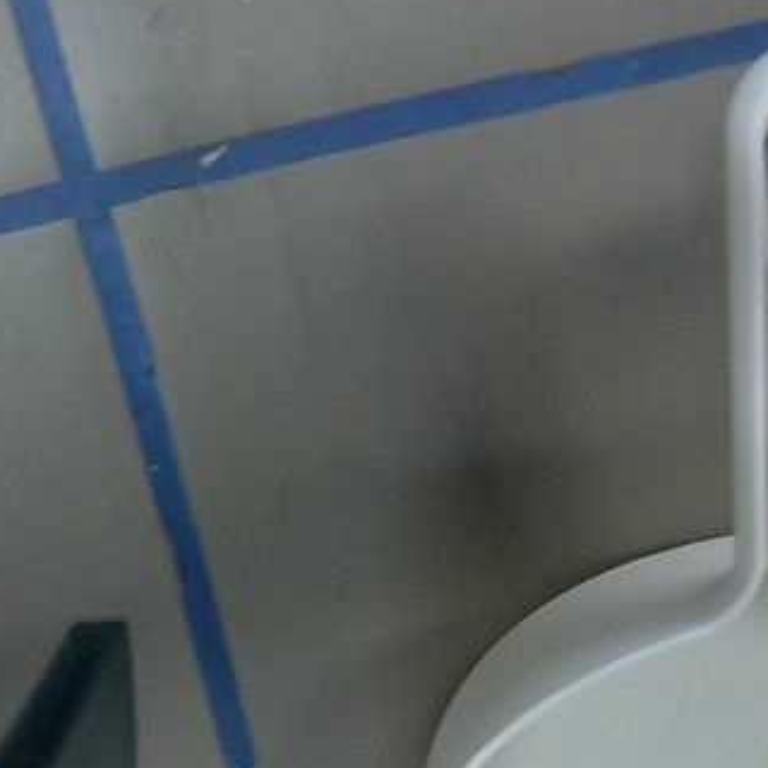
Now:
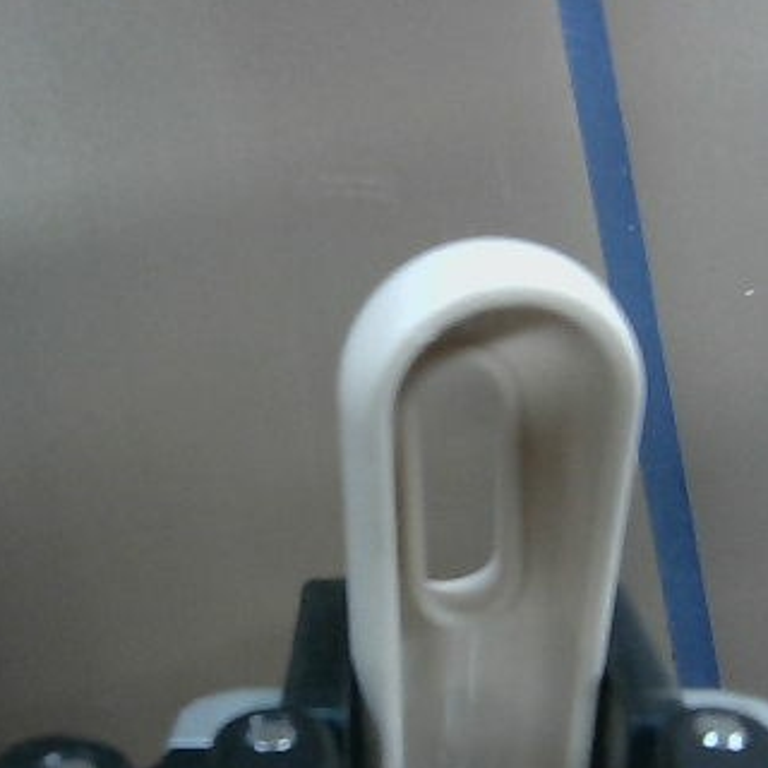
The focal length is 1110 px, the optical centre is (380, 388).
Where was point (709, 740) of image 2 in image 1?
on the gripper
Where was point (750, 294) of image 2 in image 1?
out of view
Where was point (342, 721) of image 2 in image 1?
on the gripper
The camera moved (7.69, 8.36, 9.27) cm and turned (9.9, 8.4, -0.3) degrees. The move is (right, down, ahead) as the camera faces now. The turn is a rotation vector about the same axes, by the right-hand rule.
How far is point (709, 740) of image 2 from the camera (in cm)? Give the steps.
Same point in image 1: it moves with the camera, so can't triangulate
Depth: about 10.5 cm
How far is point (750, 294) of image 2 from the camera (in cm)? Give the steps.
Same point in image 1: out of view, so can't triangulate
Depth: about 24.0 cm
